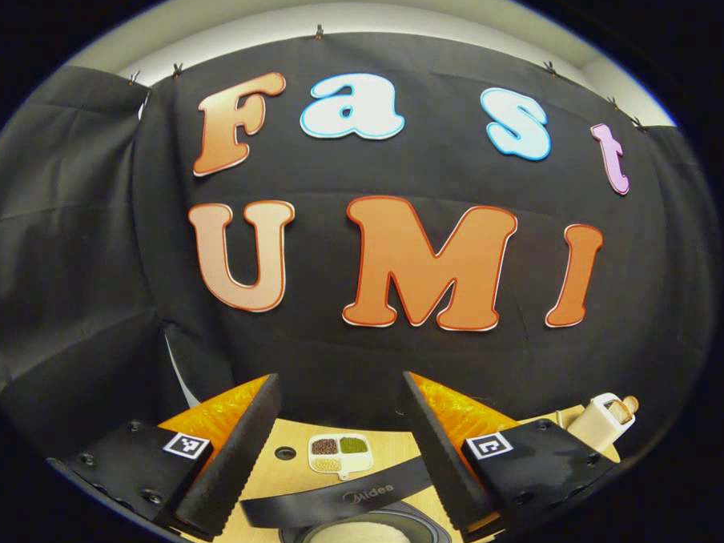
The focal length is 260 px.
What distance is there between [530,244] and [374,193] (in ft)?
1.225

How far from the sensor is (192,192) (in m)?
0.549

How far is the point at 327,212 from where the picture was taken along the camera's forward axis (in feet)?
1.674

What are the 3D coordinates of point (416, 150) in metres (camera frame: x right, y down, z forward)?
(0.118, -0.284, 0.471)

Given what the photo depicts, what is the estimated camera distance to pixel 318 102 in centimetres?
46.3

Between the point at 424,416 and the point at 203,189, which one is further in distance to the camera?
the point at 203,189

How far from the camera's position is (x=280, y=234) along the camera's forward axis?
0.531 metres

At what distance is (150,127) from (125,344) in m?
0.804

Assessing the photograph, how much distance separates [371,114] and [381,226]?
0.947ft

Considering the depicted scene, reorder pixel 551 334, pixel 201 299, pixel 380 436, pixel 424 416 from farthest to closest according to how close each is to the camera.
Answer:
1. pixel 201 299
2. pixel 380 436
3. pixel 551 334
4. pixel 424 416

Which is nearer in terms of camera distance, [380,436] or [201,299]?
[380,436]

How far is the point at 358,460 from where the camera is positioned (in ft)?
1.528

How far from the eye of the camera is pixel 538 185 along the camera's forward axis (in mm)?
457

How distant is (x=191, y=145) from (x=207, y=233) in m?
0.305

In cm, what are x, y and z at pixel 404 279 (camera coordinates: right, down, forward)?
(8.9, 1.9, 52.1)

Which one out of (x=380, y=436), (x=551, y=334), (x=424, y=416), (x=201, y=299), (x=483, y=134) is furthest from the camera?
(x=201, y=299)

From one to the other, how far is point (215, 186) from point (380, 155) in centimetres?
41.1

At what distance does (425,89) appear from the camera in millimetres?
438

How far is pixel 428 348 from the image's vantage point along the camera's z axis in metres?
0.557

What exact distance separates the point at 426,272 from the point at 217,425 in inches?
19.00

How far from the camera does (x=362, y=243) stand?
0.512 metres

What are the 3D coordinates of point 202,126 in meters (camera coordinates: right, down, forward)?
(-0.425, -0.460, 0.493)

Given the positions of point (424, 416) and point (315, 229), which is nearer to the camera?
point (424, 416)
